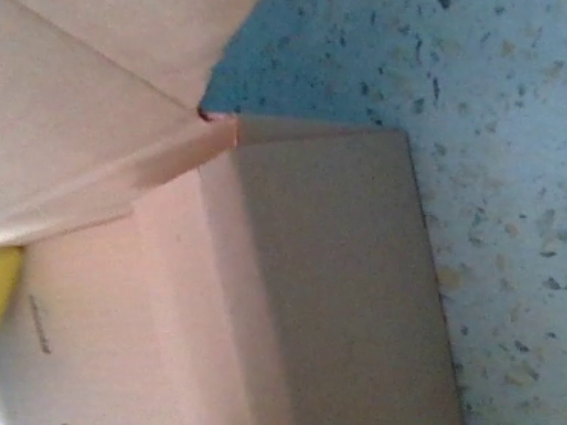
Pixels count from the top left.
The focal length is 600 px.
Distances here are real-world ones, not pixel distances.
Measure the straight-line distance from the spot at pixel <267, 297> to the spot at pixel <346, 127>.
Roughly 3.5 cm in a straight line.

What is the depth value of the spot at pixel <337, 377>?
Estimated at 8.3 cm.

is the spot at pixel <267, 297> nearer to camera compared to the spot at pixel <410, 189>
Yes

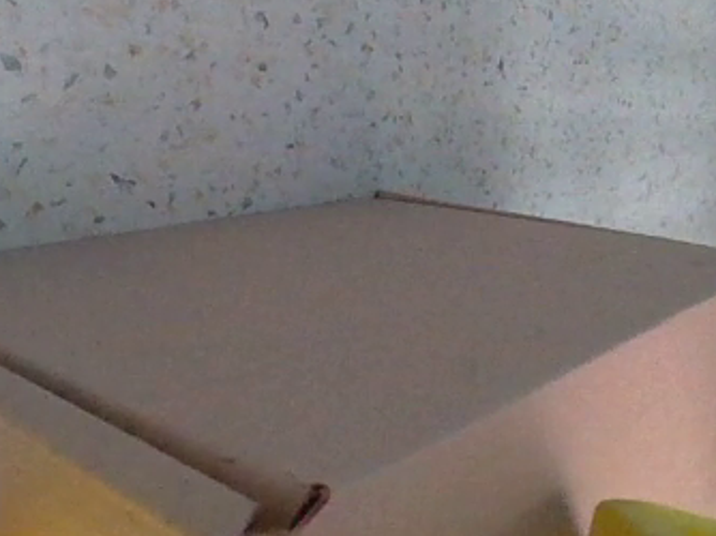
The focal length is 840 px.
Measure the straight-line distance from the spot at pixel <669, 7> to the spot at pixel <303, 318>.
Roughly 32.2 cm in a straight line.

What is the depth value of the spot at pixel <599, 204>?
Estimated at 36.5 cm.

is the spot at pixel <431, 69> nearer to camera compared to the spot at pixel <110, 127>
No

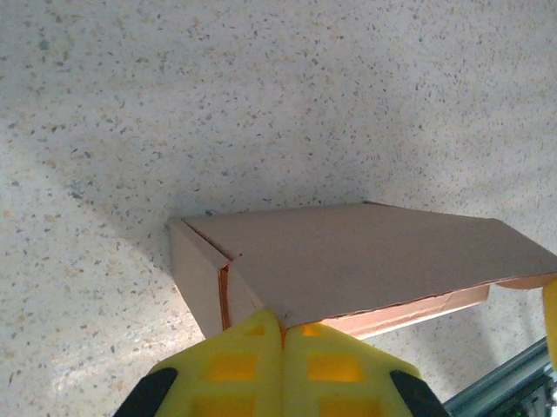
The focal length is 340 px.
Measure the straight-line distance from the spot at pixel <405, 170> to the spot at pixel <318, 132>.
Roughly 9.1 cm in a straight line.

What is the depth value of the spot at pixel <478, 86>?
Estimated at 30.7 cm.

